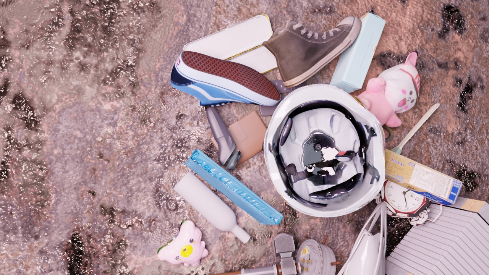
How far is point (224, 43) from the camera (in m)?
0.77
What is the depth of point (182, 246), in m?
0.72
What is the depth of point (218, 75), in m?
0.71
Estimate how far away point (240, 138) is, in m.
0.79
